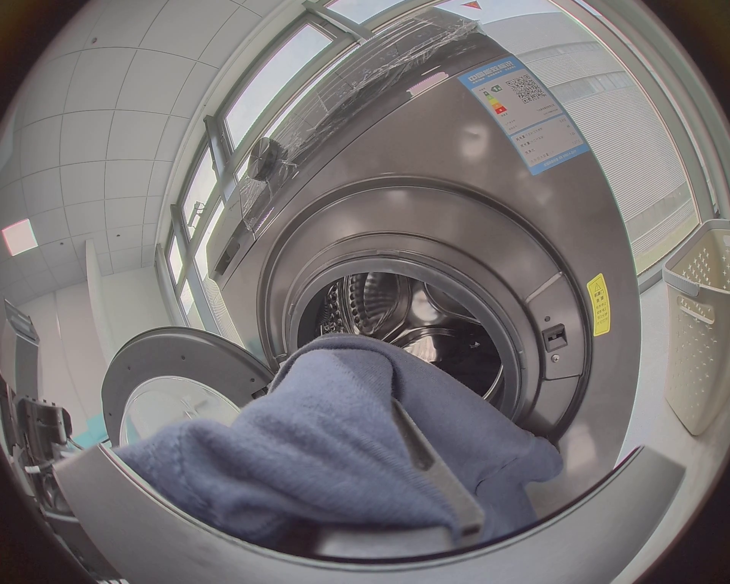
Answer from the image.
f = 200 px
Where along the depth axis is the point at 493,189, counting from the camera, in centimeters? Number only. 12.7
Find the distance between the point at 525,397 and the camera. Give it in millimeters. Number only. 152
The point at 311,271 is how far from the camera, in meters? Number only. 0.238
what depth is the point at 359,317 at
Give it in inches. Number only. 22.8
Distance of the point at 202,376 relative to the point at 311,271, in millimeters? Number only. 261
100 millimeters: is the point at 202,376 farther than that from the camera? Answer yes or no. yes
